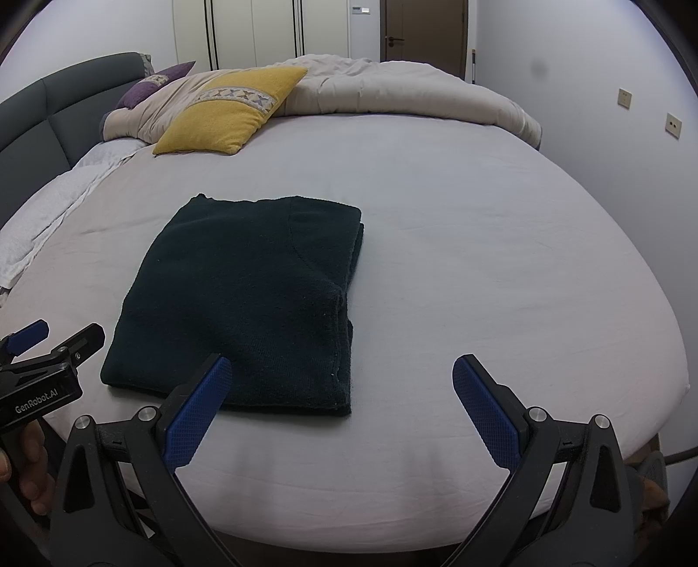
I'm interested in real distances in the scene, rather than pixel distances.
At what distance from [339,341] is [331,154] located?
1.390 ft

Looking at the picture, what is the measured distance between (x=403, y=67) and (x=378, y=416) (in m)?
1.235

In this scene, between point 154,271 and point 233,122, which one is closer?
point 154,271

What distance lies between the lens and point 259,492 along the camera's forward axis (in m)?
0.126

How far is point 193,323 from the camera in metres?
0.185

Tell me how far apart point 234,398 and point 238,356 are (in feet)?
0.095

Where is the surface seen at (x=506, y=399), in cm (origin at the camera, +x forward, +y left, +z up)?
(7.3, -5.8, -4.1)

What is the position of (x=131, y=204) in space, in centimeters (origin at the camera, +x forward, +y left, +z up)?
(43.4, 44.5, 16.3)

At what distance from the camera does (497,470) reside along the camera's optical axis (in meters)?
0.122

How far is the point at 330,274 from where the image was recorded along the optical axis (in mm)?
213

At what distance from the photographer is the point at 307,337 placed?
17.7 centimetres

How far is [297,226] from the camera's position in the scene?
26.0 cm

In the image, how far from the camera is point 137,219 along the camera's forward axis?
38.1 centimetres

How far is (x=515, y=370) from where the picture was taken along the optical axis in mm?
175

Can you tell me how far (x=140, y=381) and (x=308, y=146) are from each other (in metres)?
0.531

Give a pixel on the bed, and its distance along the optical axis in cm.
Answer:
[479, 244], 28.1 cm

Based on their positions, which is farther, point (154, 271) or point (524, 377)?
point (154, 271)

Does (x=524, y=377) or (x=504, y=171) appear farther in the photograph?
(x=504, y=171)
